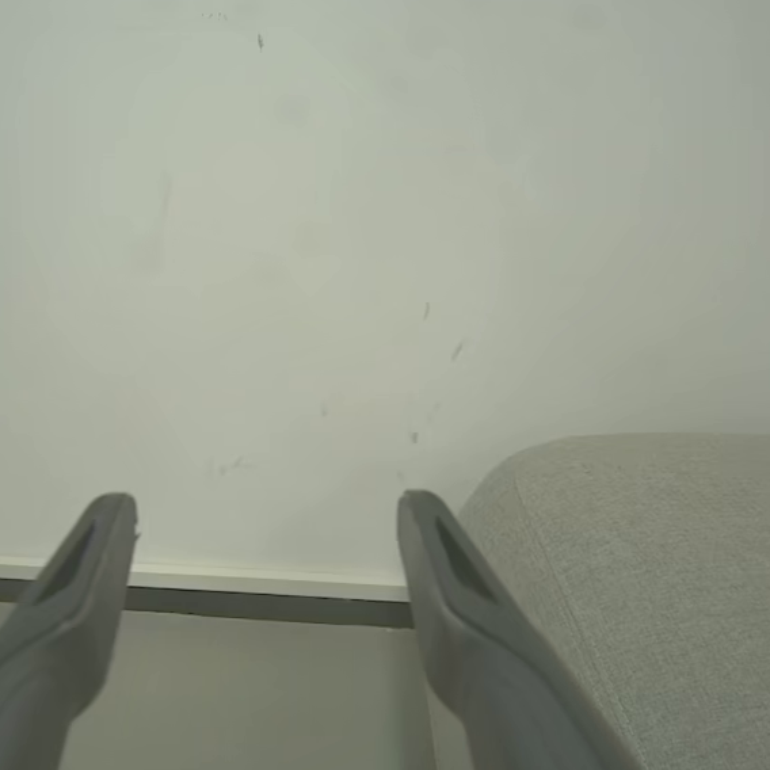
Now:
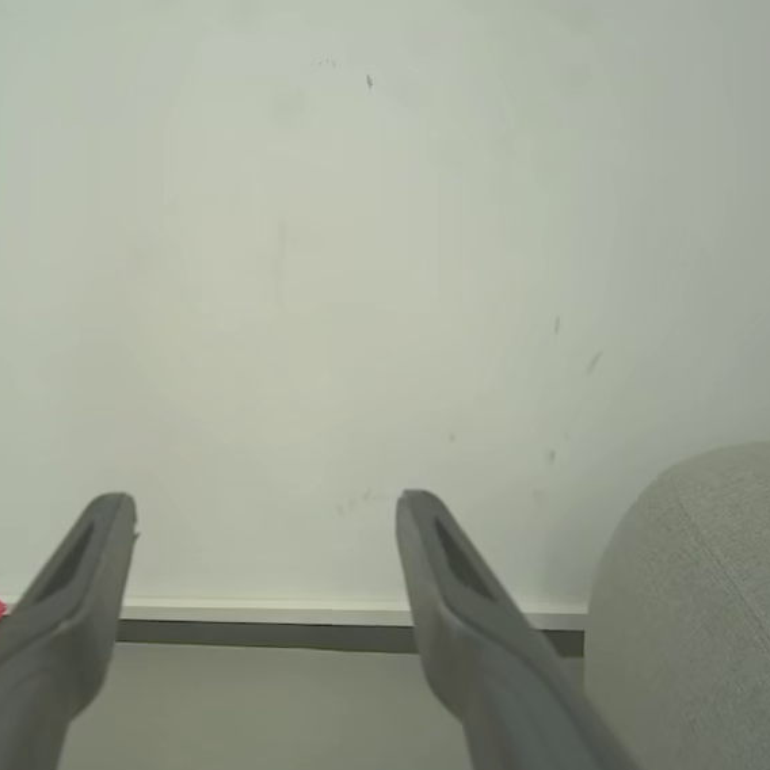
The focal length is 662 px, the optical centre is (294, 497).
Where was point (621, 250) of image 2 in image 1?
[491, 241]
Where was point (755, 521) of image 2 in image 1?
[577, 507]
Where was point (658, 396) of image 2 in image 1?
[515, 386]
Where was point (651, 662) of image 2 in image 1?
hidden
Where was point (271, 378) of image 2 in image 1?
[145, 335]
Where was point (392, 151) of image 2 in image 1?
[278, 113]
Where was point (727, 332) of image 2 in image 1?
[580, 331]
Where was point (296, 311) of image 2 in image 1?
[173, 267]
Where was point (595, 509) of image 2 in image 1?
[453, 490]
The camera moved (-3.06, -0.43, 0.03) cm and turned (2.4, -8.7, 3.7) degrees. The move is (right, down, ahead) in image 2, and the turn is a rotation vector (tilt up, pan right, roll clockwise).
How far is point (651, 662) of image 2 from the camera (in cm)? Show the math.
In image 1: hidden, so can't triangulate
Depth ≈ 39.8 cm
